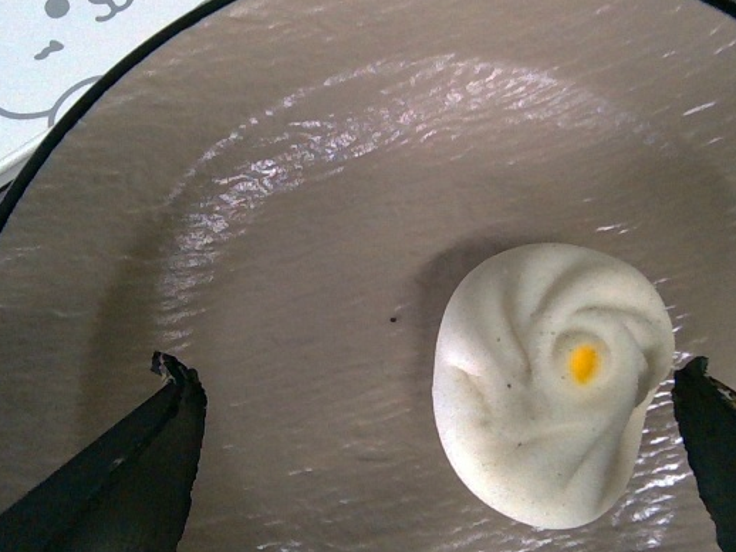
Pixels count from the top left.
To be in line with the plate located at (273, 196), the fingertips should slide 37 mm to the left.
On the wrist cam picture, the plate located at (273, 196) is away from where the fingers aim, vertically, by 12 mm up.
